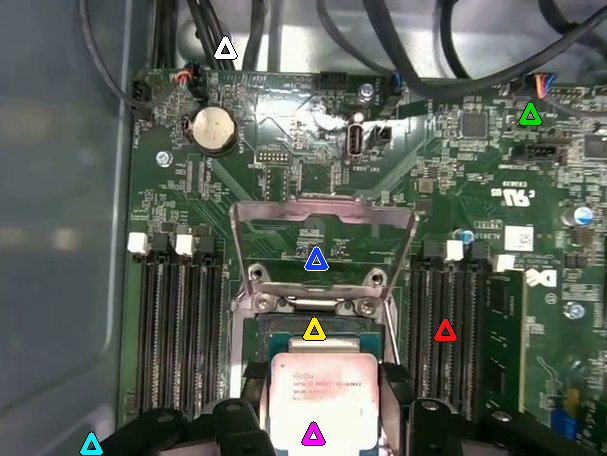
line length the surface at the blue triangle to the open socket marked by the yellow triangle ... 3.4 centimetres.
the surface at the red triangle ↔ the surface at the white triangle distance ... 17.7 centimetres.
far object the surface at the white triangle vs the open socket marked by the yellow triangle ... The surface at the white triangle.
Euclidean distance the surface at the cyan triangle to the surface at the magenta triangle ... 10.0 centimetres.
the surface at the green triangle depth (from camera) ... 17.9 centimetres.
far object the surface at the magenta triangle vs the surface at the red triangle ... The surface at the red triangle.
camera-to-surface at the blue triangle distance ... 17.8 centimetres.
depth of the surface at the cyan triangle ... 16.4 centimetres.
